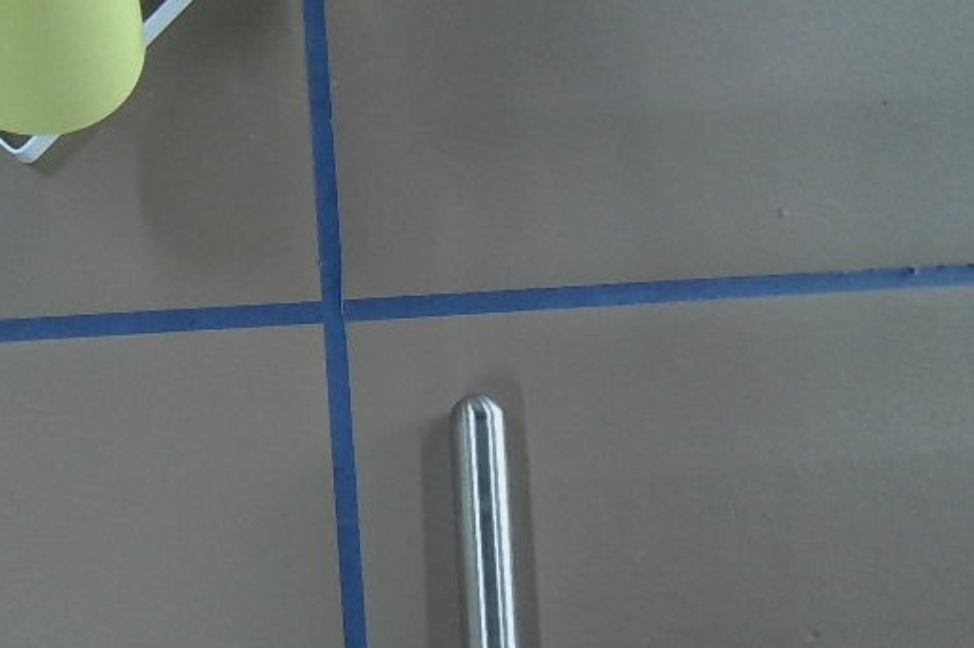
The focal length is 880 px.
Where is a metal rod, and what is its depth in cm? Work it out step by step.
Position in the image: (478, 431)
Endpoints: (464, 605), (515, 602)
Span in pixels = √((515 − 464)² + (605 − 602)²) = 51 px
True span ≈ 2.2 cm
Depth = focal length × true span / span in pixels = 880 × 2.2 / 51 = 38.0 cm
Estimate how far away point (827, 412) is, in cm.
39.8
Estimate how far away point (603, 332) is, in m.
0.393
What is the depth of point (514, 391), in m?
0.390
